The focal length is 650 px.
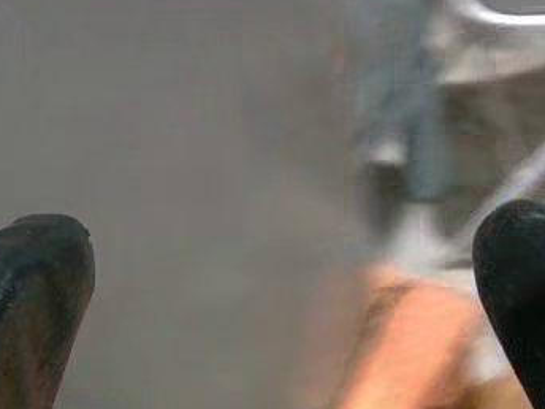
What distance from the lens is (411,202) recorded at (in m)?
1.071

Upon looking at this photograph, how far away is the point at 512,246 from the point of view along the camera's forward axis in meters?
0.092

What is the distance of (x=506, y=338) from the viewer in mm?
93

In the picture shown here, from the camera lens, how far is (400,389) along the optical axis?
675 millimetres

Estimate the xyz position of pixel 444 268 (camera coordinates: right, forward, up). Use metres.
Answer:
(0.256, 0.966, -0.096)

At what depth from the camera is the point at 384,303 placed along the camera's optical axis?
74.5 centimetres

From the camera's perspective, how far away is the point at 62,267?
85 mm

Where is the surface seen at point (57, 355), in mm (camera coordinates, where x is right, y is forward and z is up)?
(-29, 86, -21)

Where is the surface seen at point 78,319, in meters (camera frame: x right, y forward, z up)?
(-0.029, 0.096, -0.017)

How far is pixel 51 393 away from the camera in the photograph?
0.086m

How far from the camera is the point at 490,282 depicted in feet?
0.318

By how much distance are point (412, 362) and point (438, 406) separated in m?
0.064

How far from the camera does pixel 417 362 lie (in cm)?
69.4
